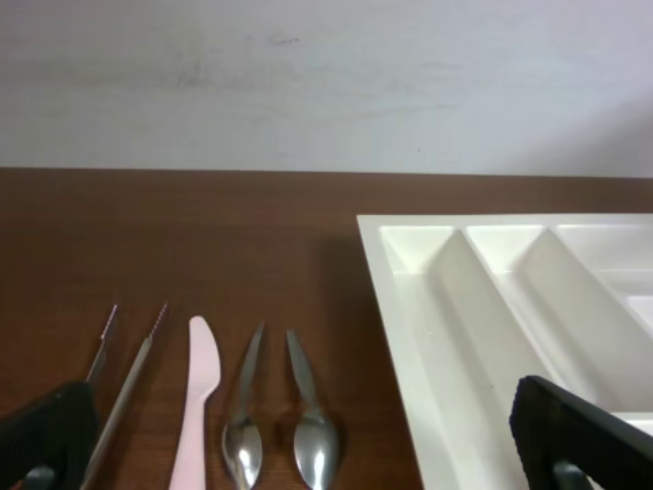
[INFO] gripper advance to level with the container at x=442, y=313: 239 millimetres.
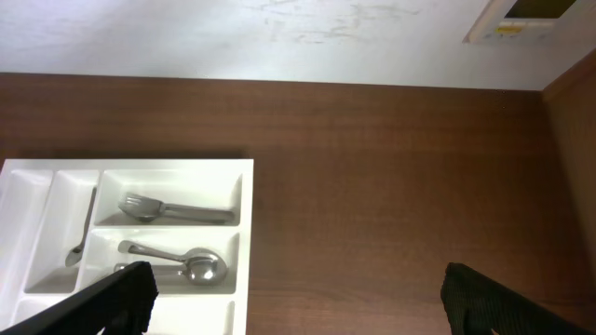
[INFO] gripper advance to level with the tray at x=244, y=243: 307 millimetres.
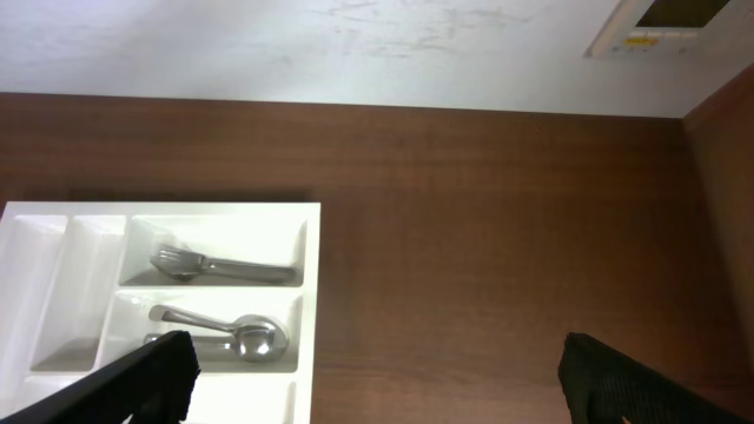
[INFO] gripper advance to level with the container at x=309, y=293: 321 millimetres.
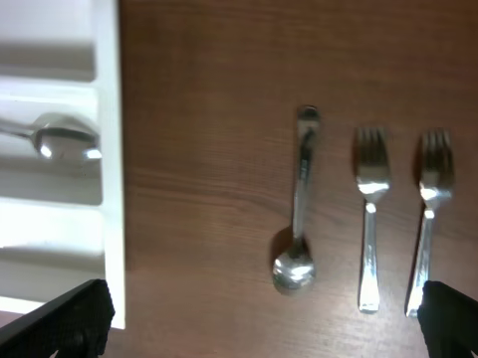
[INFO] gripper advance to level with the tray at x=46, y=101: 232 millimetres.
